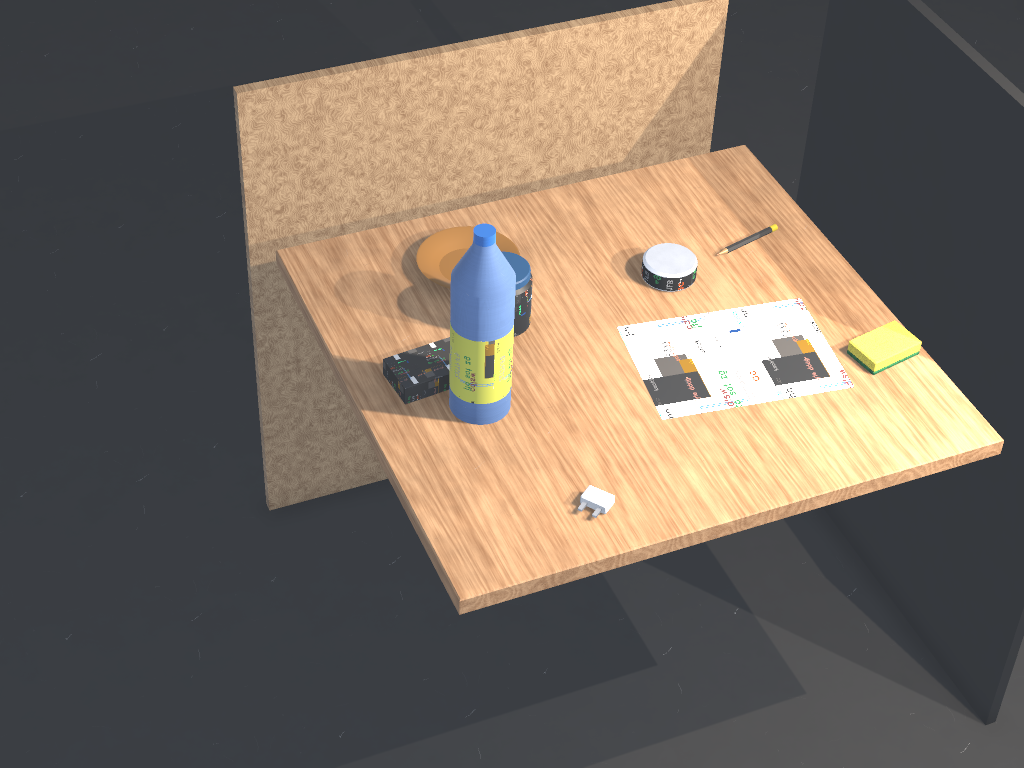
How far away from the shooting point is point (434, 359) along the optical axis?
269.4 cm

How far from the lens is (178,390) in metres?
3.713

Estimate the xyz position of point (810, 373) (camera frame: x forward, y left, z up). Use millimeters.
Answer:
(2745, -438, 15)

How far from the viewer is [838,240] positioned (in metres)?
3.225

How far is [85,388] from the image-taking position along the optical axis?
12.167ft

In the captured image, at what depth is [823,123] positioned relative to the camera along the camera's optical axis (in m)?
3.176

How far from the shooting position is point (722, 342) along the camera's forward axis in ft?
9.157

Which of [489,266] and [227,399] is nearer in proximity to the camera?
[489,266]

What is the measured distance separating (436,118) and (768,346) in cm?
68.1

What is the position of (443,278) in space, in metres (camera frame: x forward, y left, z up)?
(2.872, 0.105, 0.162)

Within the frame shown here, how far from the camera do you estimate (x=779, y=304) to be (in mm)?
2862

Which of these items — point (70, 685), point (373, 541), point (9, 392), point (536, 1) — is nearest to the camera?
point (70, 685)

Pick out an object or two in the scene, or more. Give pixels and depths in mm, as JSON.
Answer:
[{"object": "bottle", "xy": [481, 331], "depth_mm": 2526}]

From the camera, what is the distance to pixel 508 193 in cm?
321.1

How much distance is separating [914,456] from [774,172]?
180.9cm

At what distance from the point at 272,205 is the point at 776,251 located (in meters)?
0.813

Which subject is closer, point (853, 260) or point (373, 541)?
point (853, 260)

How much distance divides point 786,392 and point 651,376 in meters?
0.197
